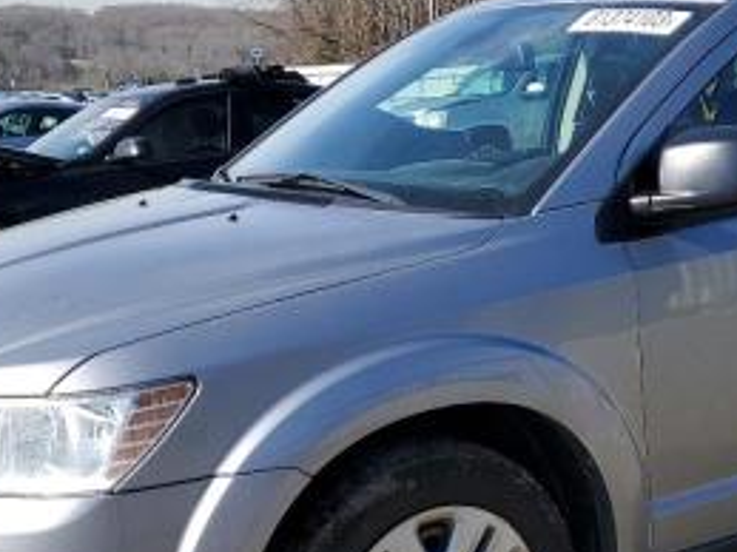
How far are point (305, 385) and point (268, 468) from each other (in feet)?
0.61

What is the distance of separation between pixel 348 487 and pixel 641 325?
0.82 meters

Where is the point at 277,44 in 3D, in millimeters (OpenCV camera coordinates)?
(-3922, -10232, 69074)

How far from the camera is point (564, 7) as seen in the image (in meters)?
4.27

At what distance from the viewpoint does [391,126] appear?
4184mm

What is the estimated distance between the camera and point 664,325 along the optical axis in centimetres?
347

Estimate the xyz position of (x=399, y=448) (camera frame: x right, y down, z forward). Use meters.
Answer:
(0.07, 0.36, 3.18)

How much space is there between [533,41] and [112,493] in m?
1.88

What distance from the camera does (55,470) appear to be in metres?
2.95

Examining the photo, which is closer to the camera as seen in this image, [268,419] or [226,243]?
[268,419]

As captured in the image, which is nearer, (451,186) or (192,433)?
(192,433)

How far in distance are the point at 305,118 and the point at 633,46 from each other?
1168mm

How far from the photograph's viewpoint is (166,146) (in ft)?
35.2

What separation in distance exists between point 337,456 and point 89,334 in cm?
54

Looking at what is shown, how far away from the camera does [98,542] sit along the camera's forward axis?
2.89 meters

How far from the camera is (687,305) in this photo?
138 inches

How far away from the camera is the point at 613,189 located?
3485 mm

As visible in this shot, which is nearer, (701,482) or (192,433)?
(192,433)

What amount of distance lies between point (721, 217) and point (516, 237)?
0.55 metres

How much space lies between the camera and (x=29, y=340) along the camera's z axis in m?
3.10

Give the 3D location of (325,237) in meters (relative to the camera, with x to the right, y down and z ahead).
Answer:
(-0.09, -0.09, 3.48)
